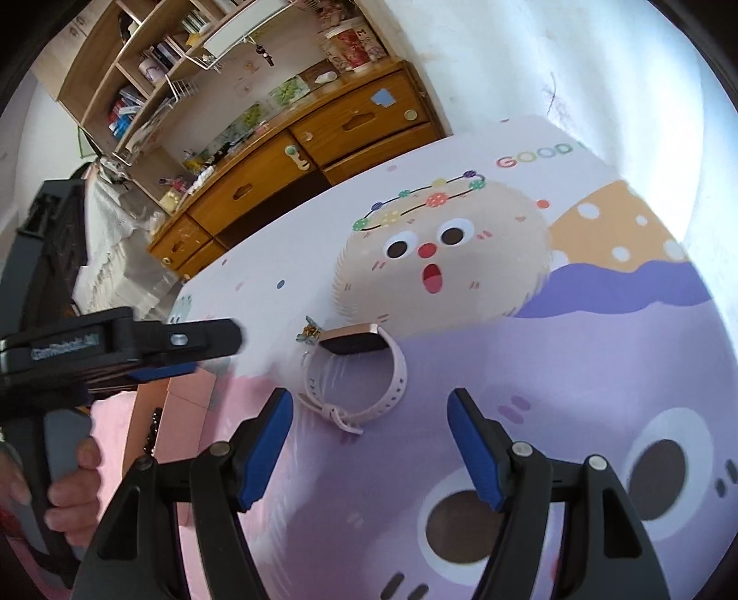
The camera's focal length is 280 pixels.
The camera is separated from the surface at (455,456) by 12.5 centimeters.
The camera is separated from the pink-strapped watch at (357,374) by 17.8 centimeters.
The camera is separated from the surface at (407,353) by 16.9 centimeters.
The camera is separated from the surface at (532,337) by 13.4 centimeters.
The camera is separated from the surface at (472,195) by 20.9 centimeters.
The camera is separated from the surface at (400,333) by 17.9 centimeters.
